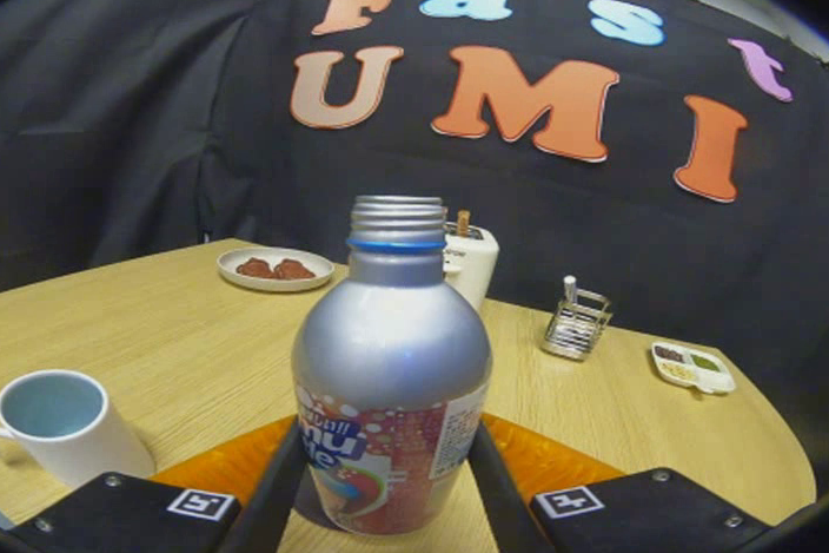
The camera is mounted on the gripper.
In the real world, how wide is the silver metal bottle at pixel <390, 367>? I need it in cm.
approx. 5.6 centimeters
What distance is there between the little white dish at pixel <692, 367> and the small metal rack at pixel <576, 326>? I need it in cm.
approx. 25.8 centimeters
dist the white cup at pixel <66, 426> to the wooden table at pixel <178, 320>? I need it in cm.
approx. 27.3 centimeters
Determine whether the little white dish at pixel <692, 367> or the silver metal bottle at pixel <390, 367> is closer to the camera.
the silver metal bottle
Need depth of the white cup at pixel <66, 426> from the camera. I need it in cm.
approx. 16.9 centimeters
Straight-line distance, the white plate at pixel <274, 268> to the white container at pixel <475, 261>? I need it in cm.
approx. 35.9 centimeters
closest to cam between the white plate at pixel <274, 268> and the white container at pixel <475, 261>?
the white container
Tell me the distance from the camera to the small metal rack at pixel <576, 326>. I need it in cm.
approx. 49.7 centimeters
